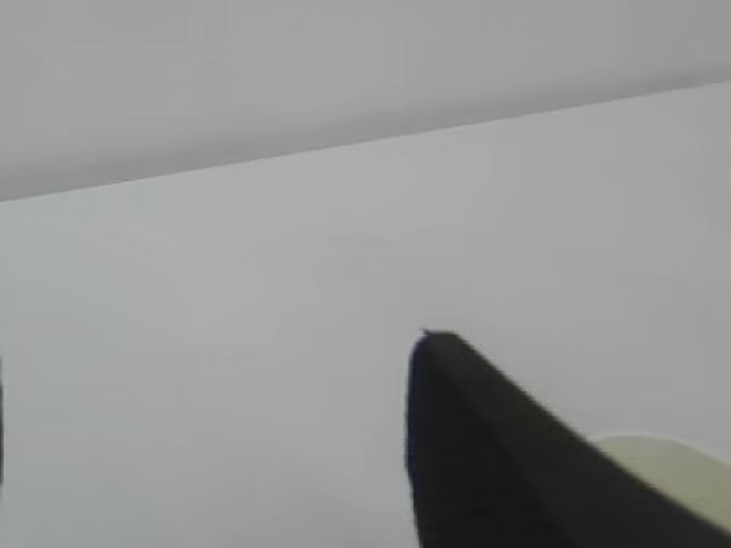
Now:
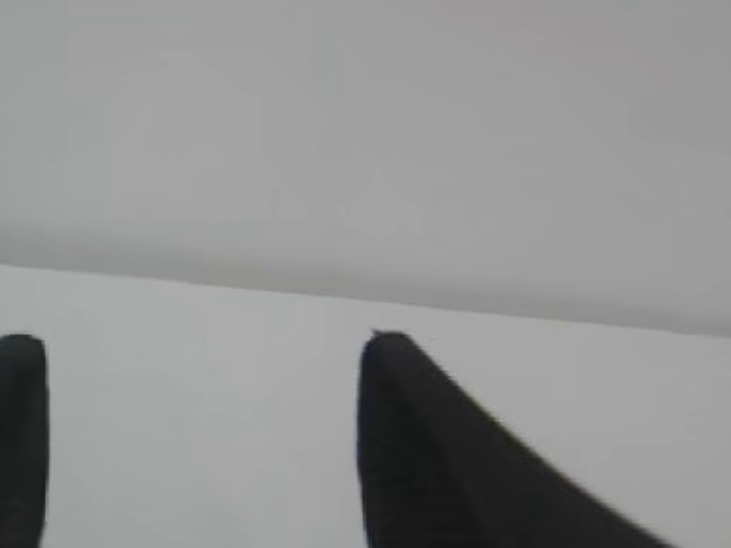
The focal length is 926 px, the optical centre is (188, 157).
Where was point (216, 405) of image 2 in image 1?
[149, 305]
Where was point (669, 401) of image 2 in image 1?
[604, 175]
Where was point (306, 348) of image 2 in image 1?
[234, 224]
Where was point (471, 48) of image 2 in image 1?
out of view
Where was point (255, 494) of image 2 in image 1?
[203, 378]
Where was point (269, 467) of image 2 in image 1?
[213, 349]
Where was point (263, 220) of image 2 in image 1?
[162, 111]
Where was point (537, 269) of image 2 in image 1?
[450, 84]
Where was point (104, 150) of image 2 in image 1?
out of view
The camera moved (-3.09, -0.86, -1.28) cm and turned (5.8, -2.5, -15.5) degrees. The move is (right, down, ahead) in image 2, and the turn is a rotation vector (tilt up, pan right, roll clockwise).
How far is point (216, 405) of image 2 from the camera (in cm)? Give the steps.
Match in image 1: (149, 305)
Lens distortion: small
With the camera's turn undone = (149, 305) rotated by (-5.8, 2.5, 15.5) degrees = (137, 391)
Shift in x = 137 - 216 = -79 px
Pixels from centre = 137 - 188 = -51 px
Depth = (focal length · move right - pixels from centre · move ahead) / shift = (926 · (-3.09) - (-51) · (-1.28)) / (-79) = (-2861.34 - 65.28) / (-79) = -2926.62 / (-79) = 37.0 cm
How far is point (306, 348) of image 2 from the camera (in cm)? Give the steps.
Match in image 1: (234, 224)
Lens distortion: small
With the camera's turn undone = (234, 224) rotated by (-5.8, 2.5, 15.5) degrees = (242, 334)
Shift in x = 242 - 306 = -64 px
Pixels from centre = 242 - 188 = 54 px
Depth = (focal length · move right - pixels from centre · move ahead) / shift = (926 · (-3.09) - 54 · (-1.28)) / (-64) = (-2861.34 - (-69.12)) / (-64) = -2792.22 / (-64) = 43.6 cm
